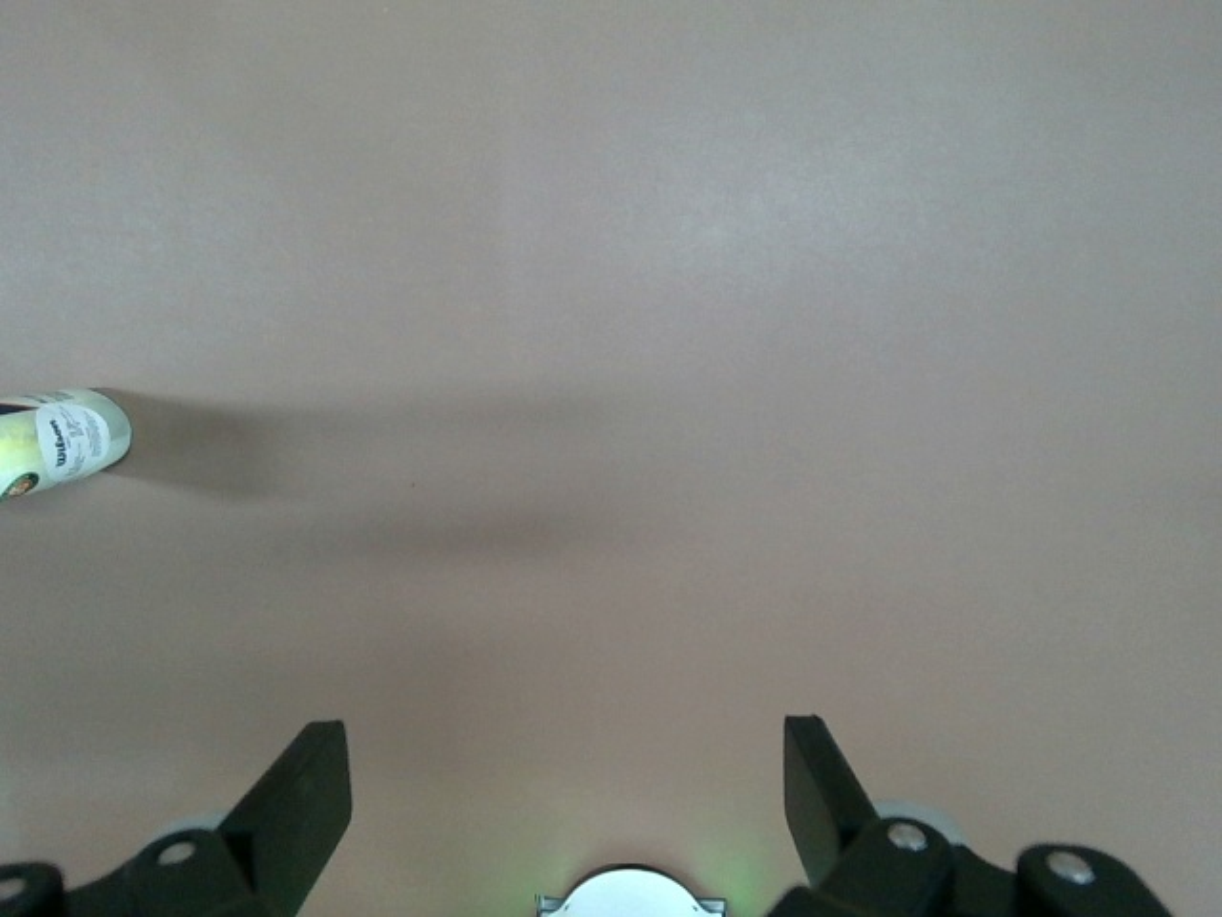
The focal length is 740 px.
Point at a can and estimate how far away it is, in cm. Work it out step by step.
Pixel: (67, 438)
Edge pixels: (57, 392), (69, 483)
Size in the image = sqrt((69 - 57)^2 + (483 - 392)^2) = 92 px
Real size: about 7.5 cm
Depth = focal length * real size / size in the image = 740 * 7.5 / 92 = 60.3 cm
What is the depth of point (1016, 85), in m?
0.55
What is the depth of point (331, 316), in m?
0.61
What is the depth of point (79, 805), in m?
0.72
